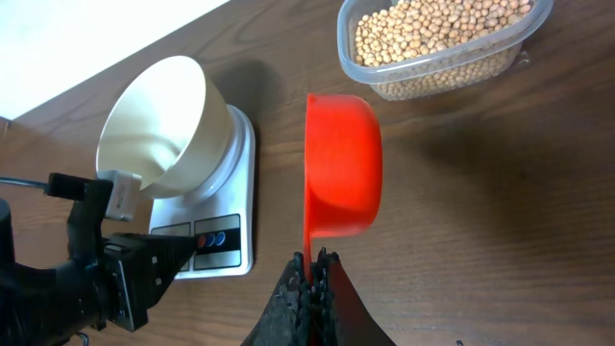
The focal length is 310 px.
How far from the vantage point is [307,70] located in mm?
393

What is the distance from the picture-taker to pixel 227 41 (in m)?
0.497

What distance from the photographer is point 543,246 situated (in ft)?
0.724

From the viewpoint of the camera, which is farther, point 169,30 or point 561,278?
point 169,30

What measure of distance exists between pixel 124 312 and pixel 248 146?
0.198 meters

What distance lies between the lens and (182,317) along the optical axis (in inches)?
13.53

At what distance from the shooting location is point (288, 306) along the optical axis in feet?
0.214

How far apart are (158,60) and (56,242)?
36.5 cm

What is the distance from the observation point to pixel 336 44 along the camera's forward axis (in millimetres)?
385

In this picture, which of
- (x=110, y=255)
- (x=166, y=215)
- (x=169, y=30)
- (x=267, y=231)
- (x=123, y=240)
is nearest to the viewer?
(x=110, y=255)

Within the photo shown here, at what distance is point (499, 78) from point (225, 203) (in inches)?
11.66

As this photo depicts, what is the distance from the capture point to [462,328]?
22.6 cm

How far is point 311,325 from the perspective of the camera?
0.209 ft

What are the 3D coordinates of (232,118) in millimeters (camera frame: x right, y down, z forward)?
(-83, -60, 357)

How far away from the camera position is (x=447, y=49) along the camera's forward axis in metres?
0.231

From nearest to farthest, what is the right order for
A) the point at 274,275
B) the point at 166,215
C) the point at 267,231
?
the point at 274,275, the point at 267,231, the point at 166,215

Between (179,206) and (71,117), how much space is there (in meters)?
0.492

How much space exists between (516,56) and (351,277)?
23.2cm

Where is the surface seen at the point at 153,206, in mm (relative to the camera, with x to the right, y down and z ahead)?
(-197, 45, 403)

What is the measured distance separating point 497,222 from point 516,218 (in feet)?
0.043

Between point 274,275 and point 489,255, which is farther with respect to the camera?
point 274,275

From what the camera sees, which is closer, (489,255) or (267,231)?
(489,255)

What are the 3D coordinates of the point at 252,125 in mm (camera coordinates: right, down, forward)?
(-68, -59, 402)
